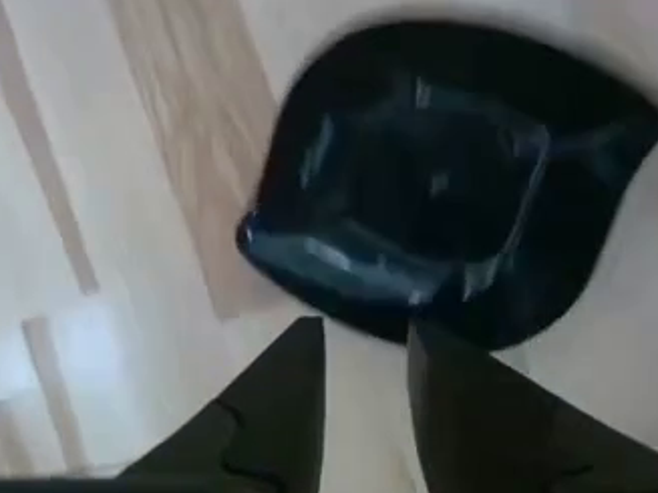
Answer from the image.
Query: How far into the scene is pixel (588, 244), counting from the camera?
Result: It's 166 mm away.
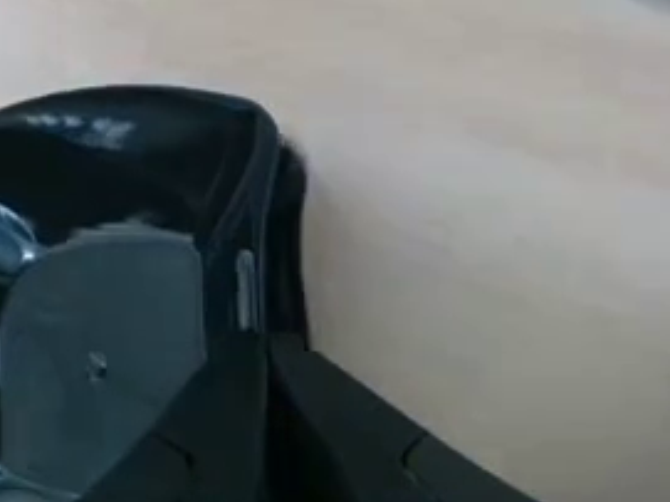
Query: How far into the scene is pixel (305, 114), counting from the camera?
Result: It's 160 mm away.
